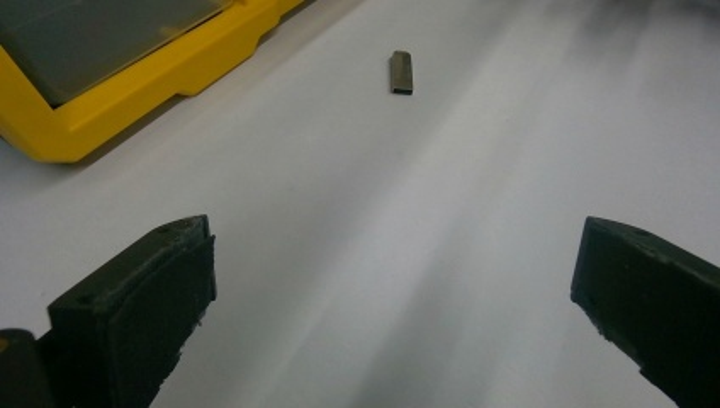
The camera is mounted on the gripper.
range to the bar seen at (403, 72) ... 23.1 centimetres
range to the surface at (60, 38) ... 14.7 centimetres
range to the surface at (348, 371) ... 13.5 centimetres
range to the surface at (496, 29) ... 27.3 centimetres
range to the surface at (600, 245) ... 8.1 centimetres
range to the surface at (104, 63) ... 16.7 centimetres
